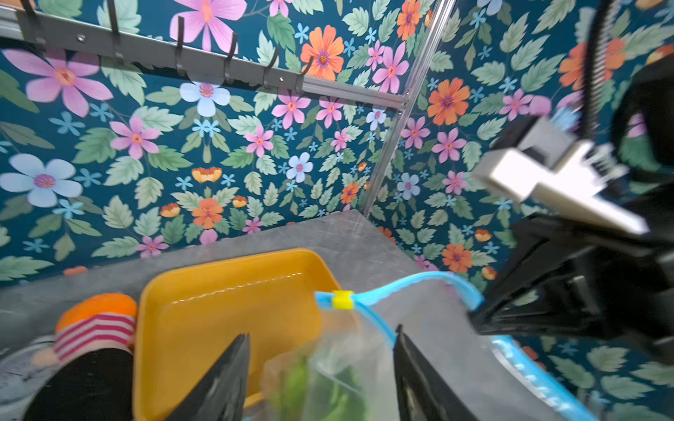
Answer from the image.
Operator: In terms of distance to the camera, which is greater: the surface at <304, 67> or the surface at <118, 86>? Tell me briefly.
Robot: Farther: the surface at <304, 67>
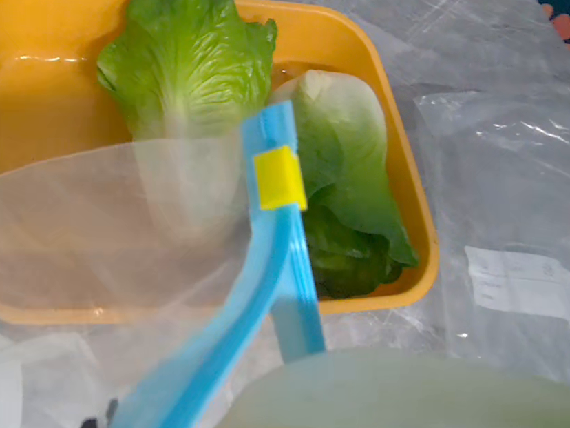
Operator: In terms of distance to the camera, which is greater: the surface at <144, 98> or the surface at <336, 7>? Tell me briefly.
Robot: Farther: the surface at <336, 7>
